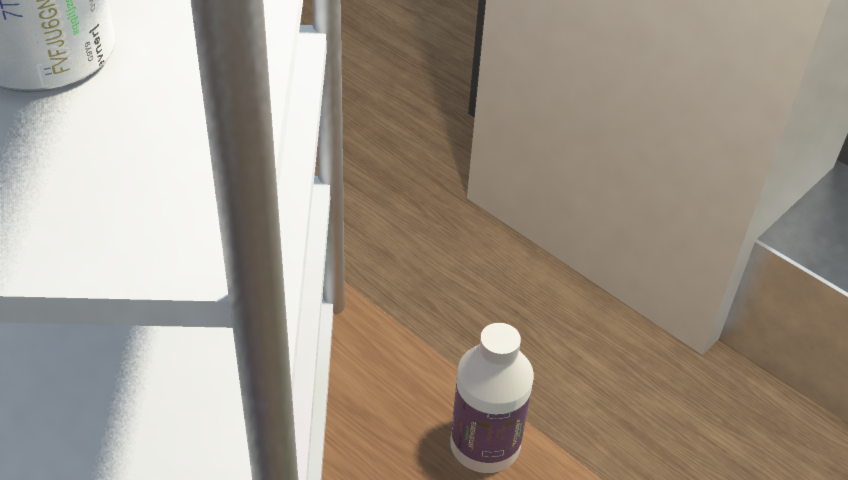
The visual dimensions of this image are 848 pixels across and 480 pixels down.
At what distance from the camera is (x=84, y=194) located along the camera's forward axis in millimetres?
438

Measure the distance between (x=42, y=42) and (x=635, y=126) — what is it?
5.079 feet

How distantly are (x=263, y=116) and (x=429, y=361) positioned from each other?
652 millimetres

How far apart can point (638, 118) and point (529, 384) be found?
1152mm

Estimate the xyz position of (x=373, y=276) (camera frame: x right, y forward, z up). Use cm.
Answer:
(-10.3, 220.3, -7.5)

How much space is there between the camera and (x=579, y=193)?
2104mm

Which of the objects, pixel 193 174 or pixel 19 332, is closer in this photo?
pixel 193 174

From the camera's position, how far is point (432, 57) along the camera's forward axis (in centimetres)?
274.3

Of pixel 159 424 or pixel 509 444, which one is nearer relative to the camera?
pixel 159 424

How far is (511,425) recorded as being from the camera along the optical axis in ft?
2.769

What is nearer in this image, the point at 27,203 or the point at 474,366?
the point at 27,203

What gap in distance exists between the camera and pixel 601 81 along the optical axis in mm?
1912

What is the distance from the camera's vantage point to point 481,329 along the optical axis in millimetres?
2116

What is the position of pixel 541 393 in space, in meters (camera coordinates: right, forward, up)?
(0.219, 2.013, -0.286)

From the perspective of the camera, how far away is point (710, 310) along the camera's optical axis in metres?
2.010

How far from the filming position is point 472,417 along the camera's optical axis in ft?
2.754

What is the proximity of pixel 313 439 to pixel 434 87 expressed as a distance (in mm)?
1856
